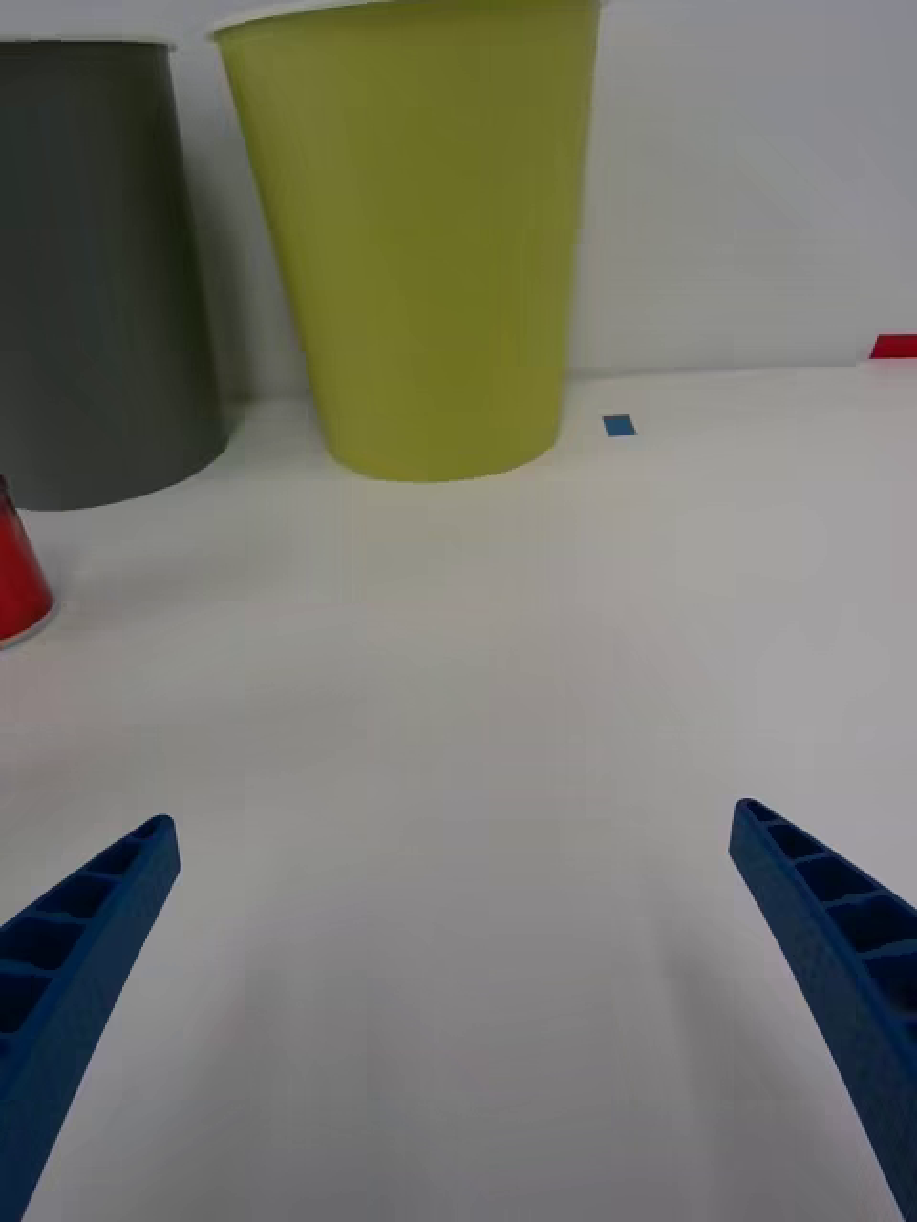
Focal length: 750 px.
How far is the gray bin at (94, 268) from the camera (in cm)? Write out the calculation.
Real span ≈ 23.8 cm
Edge pixels: (114, 41), (114, 503)
Span in pixels = 503 - 41 = 462 px
Distance from the camera = focal length · real span / span in pixels = 750 · 23.8 / 462 = 38.6 cm
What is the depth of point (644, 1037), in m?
0.18
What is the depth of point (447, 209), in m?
0.36
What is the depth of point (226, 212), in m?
0.53
